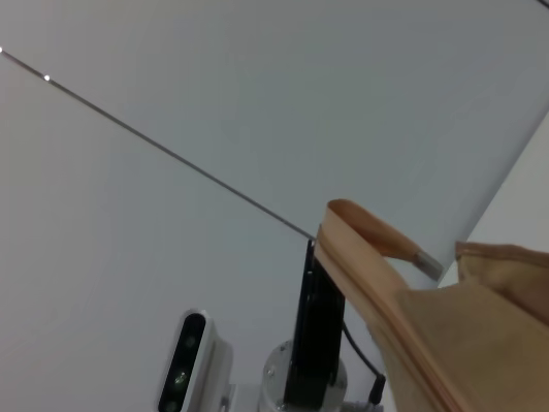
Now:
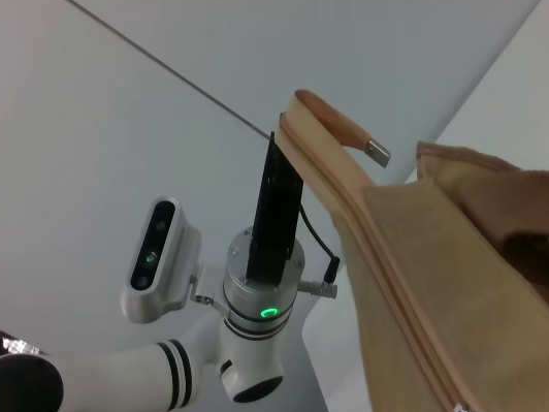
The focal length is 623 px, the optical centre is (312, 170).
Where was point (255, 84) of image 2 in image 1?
[282, 174]
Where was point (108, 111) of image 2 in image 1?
[135, 210]
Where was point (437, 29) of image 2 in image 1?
[465, 108]
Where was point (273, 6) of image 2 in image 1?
[297, 97]
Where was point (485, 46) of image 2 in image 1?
[518, 123]
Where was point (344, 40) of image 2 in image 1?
[370, 125]
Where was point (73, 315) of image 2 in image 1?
out of view
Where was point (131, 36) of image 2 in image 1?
[157, 135]
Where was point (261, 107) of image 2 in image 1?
[289, 198]
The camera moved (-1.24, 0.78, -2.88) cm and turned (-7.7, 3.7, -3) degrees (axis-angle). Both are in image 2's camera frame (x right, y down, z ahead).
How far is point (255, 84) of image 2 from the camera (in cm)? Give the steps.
Match in image 1: (282, 174)
Lens distortion: small
Without the rotation = (282, 174) rotated by (7.7, -3.7, 3) degrees = (243, 87)
Disparity in x = 243 − 255 = -12 px
Pixels from centre = 243 − 312 = -69 px
Depth = (focal length × move right − pixels from centre × move ahead) ÷ disparity = (623 × (-1.24) − (-69) × (-2.88)) ÷ (-12) = (-772.52 − 198.72) ÷ (-12) = -971.24 ÷ (-12) = 80.9 cm
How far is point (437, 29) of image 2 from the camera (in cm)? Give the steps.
Match in image 1: (465, 108)
Lens distortion: small
Without the rotation = (465, 108) rotated by (7.7, -3.7, 3) degrees = (431, 30)
Disparity in x = 431 − 437 = -6 px, too small to triangulate
Depth by eye ≈ 82.2 cm
